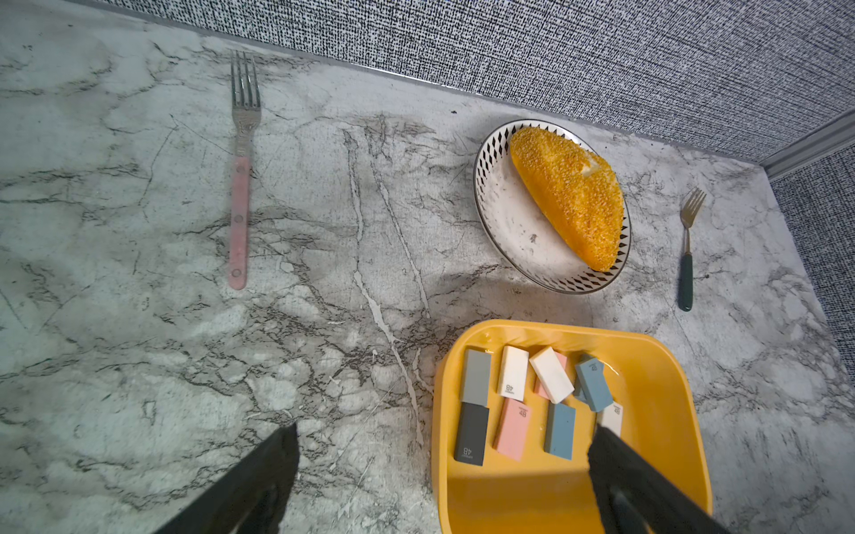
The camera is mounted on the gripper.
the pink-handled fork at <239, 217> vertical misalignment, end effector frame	up by 1.2 centimetres
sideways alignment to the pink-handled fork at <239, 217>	left by 16.8 centimetres
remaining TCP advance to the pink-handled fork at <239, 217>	18.3 centimetres
